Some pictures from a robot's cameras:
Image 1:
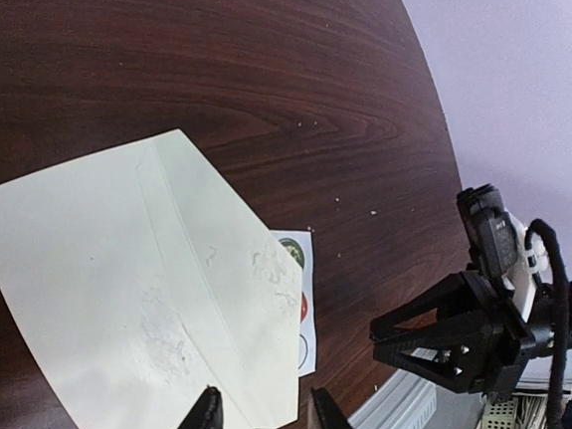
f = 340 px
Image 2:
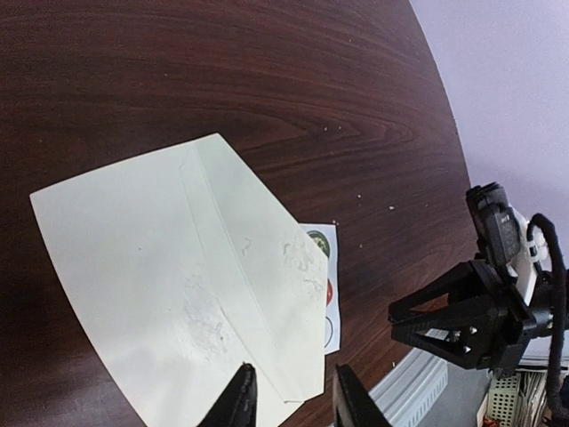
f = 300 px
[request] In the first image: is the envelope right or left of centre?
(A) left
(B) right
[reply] (A)
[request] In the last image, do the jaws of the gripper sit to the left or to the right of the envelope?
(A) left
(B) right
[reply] (B)
